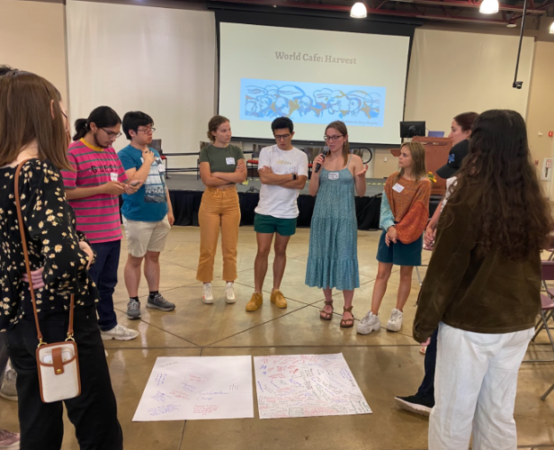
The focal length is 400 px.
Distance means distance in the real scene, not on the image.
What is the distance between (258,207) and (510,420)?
222 cm

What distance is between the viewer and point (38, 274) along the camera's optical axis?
1.13 m

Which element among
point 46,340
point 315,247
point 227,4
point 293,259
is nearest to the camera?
point 46,340

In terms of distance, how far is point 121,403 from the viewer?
2010 millimetres

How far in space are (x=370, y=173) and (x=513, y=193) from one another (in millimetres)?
9074

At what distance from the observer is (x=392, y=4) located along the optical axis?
31.7 ft

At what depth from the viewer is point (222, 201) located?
319 centimetres

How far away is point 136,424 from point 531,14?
478 inches

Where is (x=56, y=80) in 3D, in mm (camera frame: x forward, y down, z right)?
(8883, -3222, -4928)

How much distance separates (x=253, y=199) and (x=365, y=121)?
4.42 metres

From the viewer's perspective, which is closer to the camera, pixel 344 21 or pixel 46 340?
pixel 46 340

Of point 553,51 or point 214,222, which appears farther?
point 553,51

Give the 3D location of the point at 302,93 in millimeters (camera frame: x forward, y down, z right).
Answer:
(9375, -3104, 604)

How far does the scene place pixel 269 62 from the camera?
9164mm

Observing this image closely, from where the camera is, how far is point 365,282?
4074mm

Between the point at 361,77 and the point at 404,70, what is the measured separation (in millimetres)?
1038

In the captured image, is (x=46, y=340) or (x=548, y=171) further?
(x=548, y=171)

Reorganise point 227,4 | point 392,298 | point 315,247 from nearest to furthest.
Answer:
point 315,247 < point 392,298 < point 227,4

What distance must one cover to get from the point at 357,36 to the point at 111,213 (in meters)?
8.61

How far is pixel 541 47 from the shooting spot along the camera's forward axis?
990 cm

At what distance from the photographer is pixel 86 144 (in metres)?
2.28

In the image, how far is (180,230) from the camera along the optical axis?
20.6 ft

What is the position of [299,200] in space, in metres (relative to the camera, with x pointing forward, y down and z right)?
(6.71, -0.42, 0.37)
